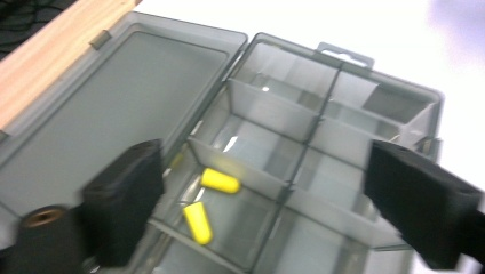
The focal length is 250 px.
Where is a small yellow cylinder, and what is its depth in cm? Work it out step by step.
Location: (195, 210)
Edges: (192, 205), (205, 244)
Span in pixels = √((205 − 192)² + (244 − 205)²) = 41 px
True span ≈ 2.5 cm
Distance = focal length × true span ÷ span in pixels = 250 × 2.5 ÷ 41 = 15.2 cm
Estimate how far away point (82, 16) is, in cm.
29.6
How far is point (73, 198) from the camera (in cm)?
17.0
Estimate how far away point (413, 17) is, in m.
0.249
